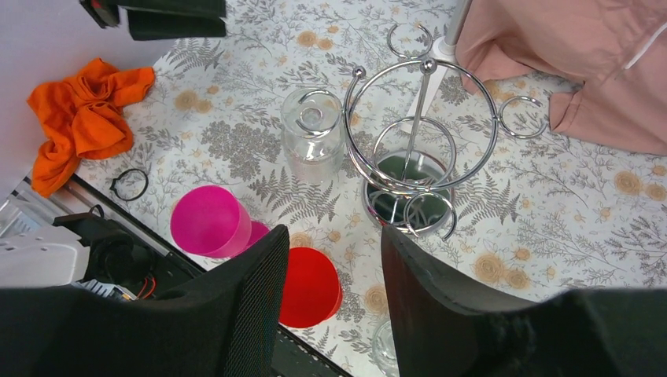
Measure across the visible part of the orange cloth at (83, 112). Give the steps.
True size ≈ 15.3 cm
Endpoints: (64, 79), (109, 157)
Size in pixels = sqrt((109 - 64)^2 + (157 - 79)^2) = 90 px
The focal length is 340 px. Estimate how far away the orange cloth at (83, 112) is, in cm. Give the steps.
Depth = focal length * true size / size in pixels = 340 * 15.3 / 90 = 57.8 cm
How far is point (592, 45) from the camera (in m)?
0.464
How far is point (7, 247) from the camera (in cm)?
35.2
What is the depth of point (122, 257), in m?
0.452
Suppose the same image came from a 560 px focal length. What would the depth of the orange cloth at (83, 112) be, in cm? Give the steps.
Depth = focal length * true size / size in pixels = 560 * 15.3 / 90 = 95.2 cm
